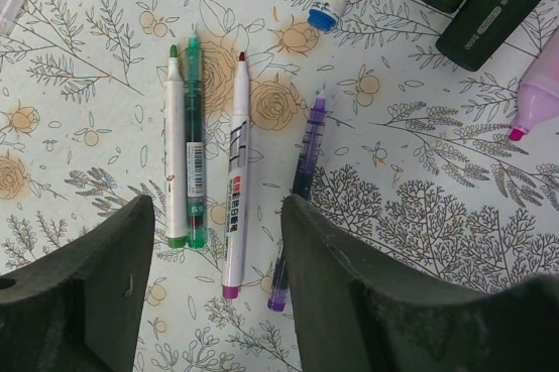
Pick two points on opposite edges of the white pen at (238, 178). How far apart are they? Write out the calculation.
Physical span ~ 12.9 cm
Opposite edges: (232, 299), (245, 61)
Span in the image = sqrt((245 - 232)**2 + (299 - 61)**2) = 238 px
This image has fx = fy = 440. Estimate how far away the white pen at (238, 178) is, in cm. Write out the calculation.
Distance = focal length * physical span / span in the image = 440 * 12.9 / 238 = 23.8 cm
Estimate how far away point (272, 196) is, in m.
0.240
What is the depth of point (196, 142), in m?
0.240
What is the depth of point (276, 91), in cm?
23.8
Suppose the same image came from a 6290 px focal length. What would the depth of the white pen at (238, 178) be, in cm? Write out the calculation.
Distance = focal length * physical span / span in the image = 6290 * 12.9 / 238 = 340.9 cm
